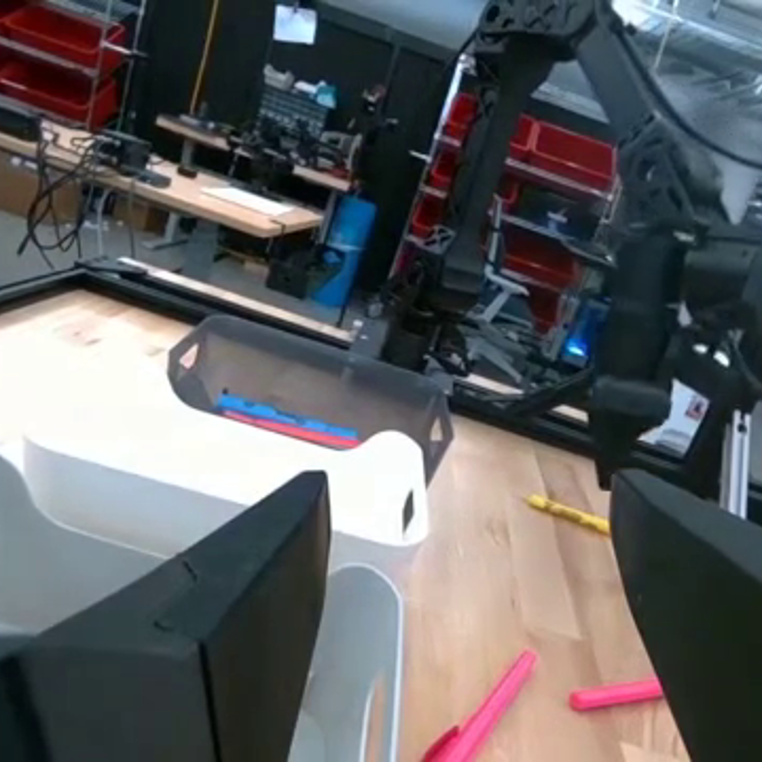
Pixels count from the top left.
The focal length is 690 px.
For the fingertips to be even with the pink marker at pixel <604, 697>, the arm must advance 8.1 in.
With the gripper as reference, the pink marker at pixel <604, 697> sits to the right.
To aim directly at the pink marker at pixel <604, 697>, the end effector must shift, in its own camera frame, down.
